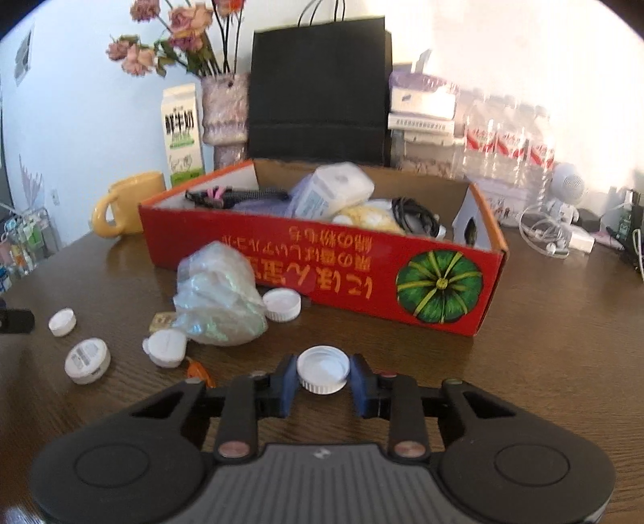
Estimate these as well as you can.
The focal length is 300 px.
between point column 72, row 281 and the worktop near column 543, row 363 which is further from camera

point column 72, row 281

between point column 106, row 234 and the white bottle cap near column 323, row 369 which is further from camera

point column 106, row 234

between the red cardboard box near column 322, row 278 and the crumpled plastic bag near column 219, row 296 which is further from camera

red cardboard box

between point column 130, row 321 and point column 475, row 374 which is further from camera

point column 130, row 321

